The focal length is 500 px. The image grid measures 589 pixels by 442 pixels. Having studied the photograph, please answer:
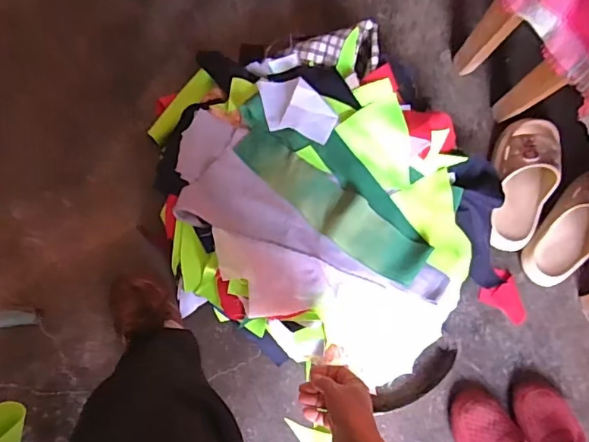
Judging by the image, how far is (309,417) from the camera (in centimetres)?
59.6

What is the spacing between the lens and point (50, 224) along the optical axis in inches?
30.28

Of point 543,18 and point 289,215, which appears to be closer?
point 543,18

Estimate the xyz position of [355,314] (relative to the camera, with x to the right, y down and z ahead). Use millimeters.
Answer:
(83, 135, 698)

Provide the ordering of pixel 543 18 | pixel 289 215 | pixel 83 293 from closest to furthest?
pixel 543 18, pixel 289 215, pixel 83 293

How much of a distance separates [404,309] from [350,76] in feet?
1.16

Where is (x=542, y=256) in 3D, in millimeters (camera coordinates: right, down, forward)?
(389, 64, 829)

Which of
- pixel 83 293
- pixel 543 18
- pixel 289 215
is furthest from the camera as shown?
pixel 83 293

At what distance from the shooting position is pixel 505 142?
872 mm

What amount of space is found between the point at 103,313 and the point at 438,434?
566mm

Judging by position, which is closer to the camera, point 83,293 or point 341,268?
point 341,268

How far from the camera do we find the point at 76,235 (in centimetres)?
77.6

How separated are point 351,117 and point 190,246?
300mm

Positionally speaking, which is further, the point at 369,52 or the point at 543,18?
the point at 369,52

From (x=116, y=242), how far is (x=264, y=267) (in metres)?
0.27

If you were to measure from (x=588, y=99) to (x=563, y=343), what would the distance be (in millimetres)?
425

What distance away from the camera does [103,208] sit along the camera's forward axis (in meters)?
0.79

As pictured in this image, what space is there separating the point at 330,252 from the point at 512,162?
35.5cm

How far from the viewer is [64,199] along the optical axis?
0.77m

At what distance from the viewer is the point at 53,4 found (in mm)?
894

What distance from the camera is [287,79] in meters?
0.77

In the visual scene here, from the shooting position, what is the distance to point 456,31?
942mm

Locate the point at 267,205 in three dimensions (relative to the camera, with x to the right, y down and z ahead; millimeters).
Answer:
(-41, -18, 705)
